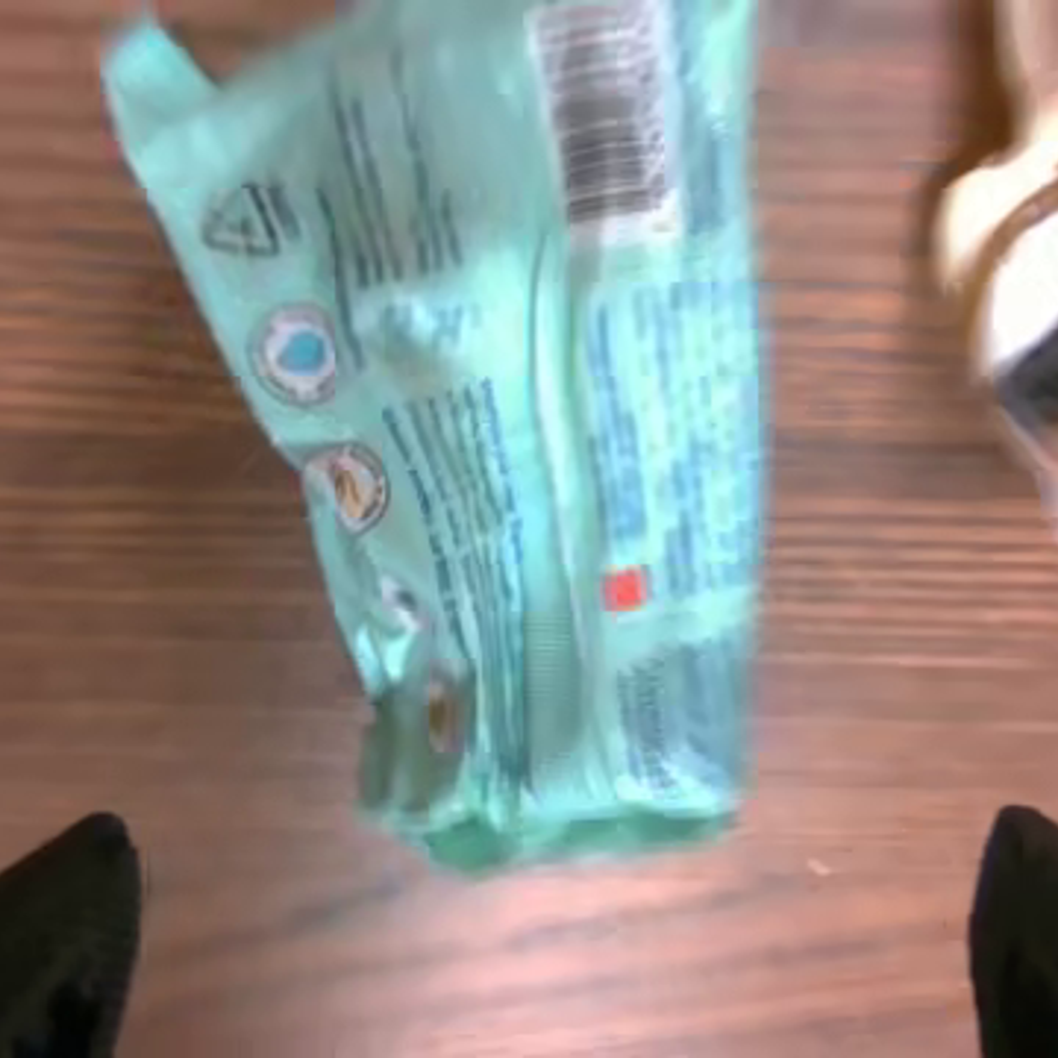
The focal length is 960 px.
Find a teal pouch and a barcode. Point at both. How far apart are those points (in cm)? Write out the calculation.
Teal pouch: pixel (454, 204), depth: about 11.8 cm
Barcode: pixel (612, 63), depth: about 11.5 cm
Offset across the image: about 2.5 cm
Depth offset = 11.8 - 11.5 = 0.3 cm
Distance = sqrt(offset across the image^2 + depth offset^2) = sqrt(2.5^2 + 0.3^2) = 2.5 cm
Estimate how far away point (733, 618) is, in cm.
13.4
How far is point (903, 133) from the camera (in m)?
0.134
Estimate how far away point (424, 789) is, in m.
0.146
